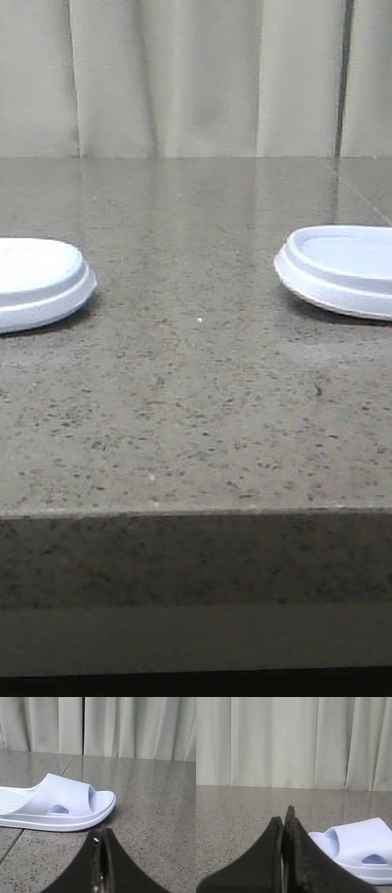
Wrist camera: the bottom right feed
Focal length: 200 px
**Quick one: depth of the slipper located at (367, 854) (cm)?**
27

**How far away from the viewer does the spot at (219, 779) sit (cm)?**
74

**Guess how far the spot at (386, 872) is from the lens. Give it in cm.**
27

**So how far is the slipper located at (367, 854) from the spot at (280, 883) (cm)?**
23

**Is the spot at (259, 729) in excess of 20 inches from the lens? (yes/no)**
yes

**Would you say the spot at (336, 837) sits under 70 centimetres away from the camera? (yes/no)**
yes

